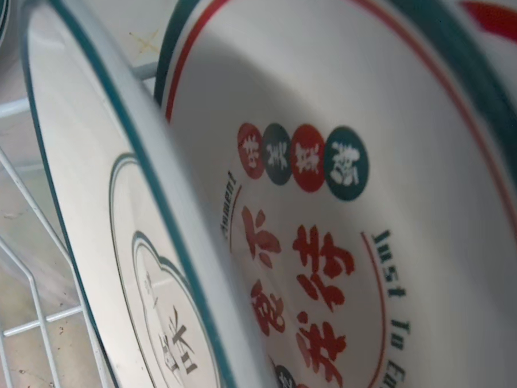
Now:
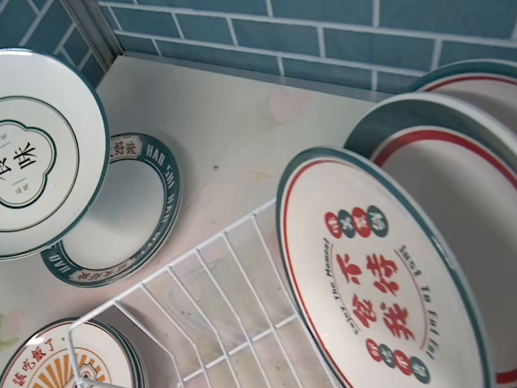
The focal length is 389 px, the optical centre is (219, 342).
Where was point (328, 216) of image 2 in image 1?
[246, 132]
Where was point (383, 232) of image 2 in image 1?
[351, 191]
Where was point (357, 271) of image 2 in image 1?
[273, 247]
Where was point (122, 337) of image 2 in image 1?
out of view
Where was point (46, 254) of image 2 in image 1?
out of view
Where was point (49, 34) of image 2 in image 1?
out of view
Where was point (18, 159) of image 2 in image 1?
out of view
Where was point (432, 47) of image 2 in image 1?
out of view
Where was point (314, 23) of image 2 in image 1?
out of view
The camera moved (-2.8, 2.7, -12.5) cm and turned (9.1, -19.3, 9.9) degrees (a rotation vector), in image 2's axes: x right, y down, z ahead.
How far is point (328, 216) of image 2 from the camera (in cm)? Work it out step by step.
In image 1: (246, 132)
Lens distortion: small, but non-square pixels can throw off triangulation
Estimated depth ≈ 27.0 cm
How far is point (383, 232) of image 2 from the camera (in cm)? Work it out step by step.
In image 1: (351, 191)
Lens distortion: small, but non-square pixels can throw off triangulation
Estimated depth ≈ 22.2 cm
